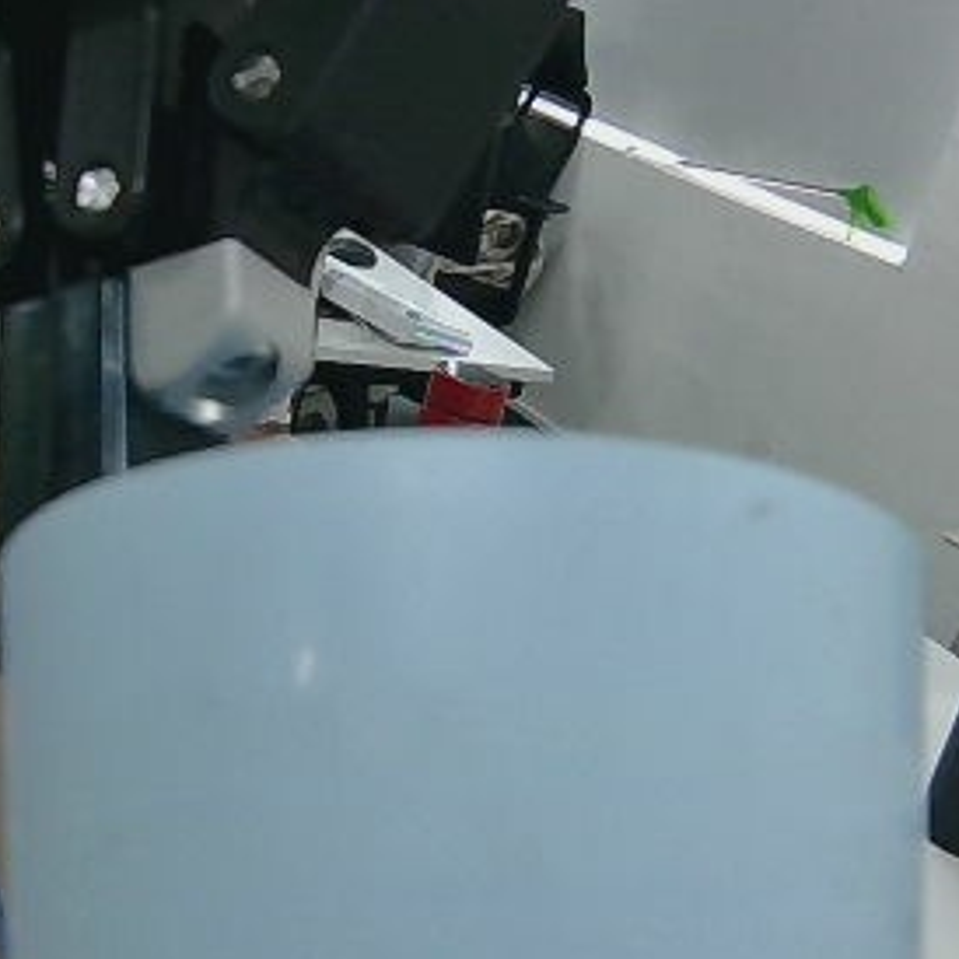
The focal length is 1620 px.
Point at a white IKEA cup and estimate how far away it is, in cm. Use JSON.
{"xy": [463, 824], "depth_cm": 11.7}
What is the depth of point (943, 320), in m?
3.179
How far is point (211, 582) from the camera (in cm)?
12.4
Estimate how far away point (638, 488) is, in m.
0.123
